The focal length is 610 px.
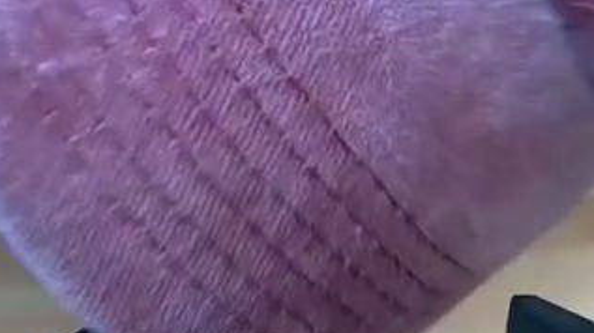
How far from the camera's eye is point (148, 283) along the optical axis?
7.6 centimetres

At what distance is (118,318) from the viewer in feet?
0.252

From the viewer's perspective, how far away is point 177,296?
0.253ft

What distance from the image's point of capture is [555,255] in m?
0.183

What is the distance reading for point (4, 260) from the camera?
0.395ft
